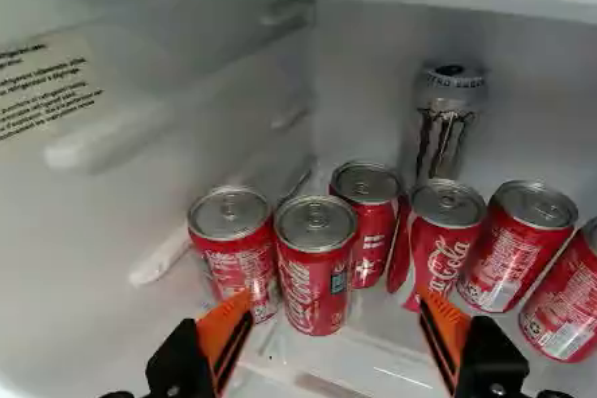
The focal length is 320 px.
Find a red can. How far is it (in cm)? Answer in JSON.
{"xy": [315, 276], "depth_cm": 20.0}
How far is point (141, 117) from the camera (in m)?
0.170
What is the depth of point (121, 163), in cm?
16.6
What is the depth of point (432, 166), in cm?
30.4
